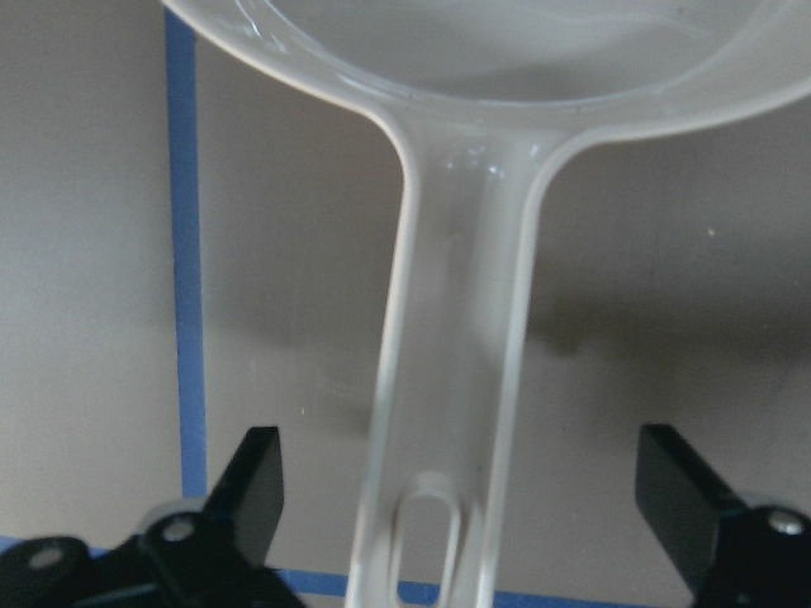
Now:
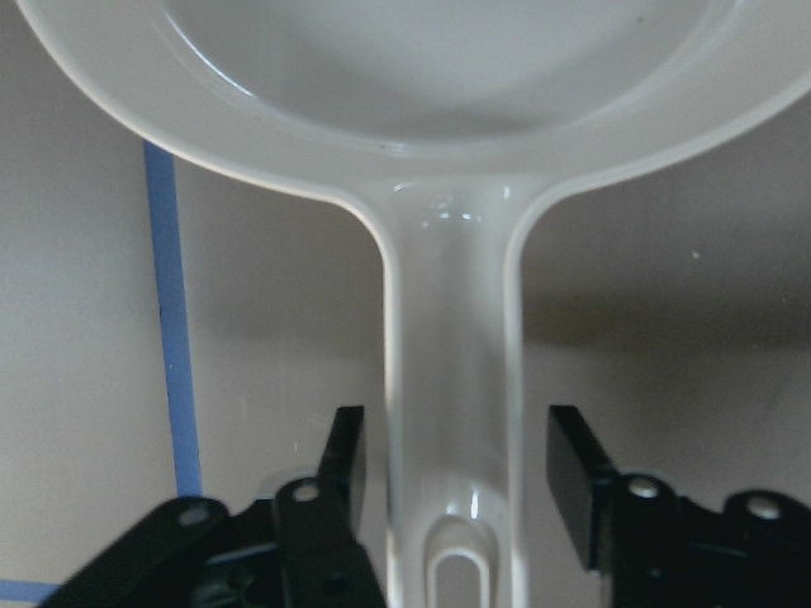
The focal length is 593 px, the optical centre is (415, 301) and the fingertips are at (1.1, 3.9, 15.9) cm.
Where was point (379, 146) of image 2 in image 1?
[415, 92]
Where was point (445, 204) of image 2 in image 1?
[474, 150]
